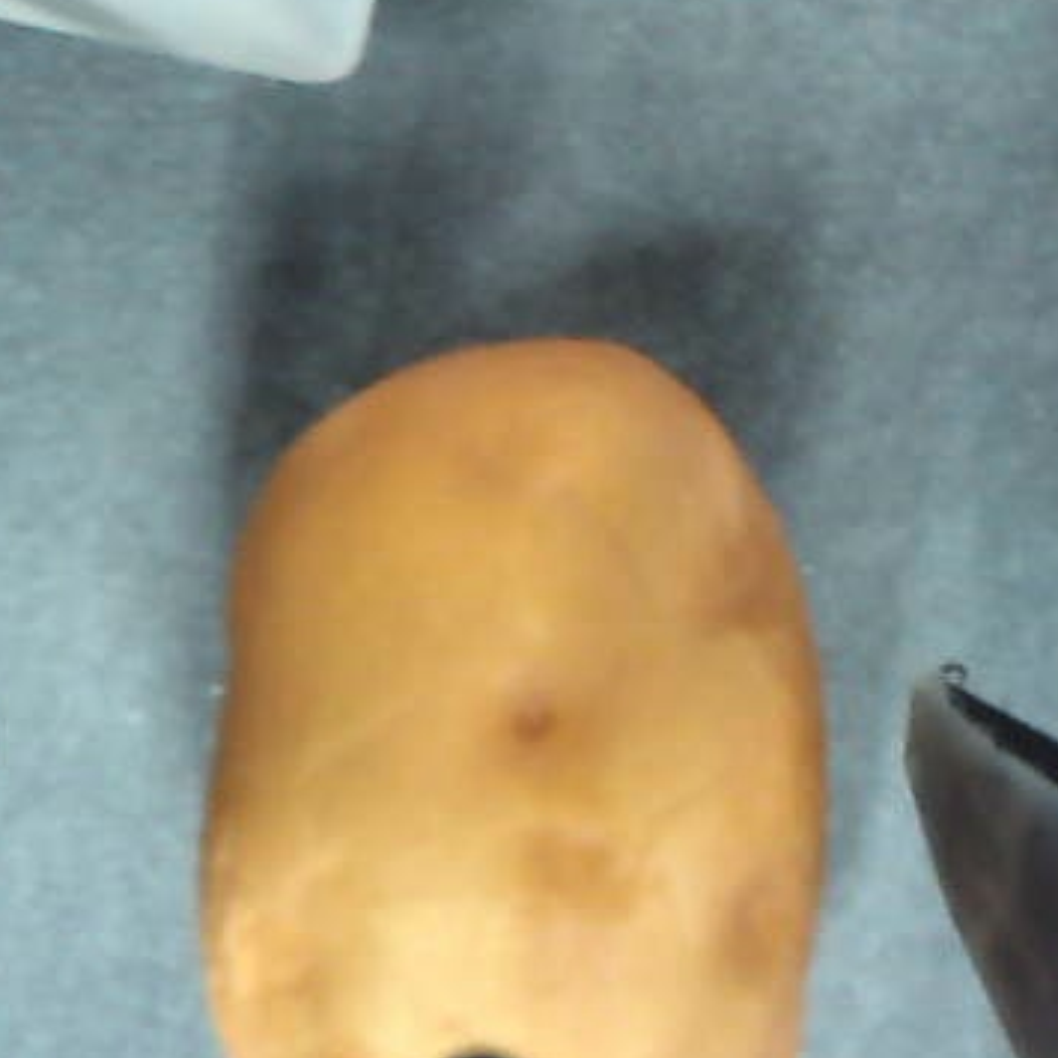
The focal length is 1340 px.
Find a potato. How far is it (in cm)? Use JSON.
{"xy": [514, 758], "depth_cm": 10.3}
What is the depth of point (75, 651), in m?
0.166
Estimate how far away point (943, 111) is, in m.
0.154
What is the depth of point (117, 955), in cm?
16.8
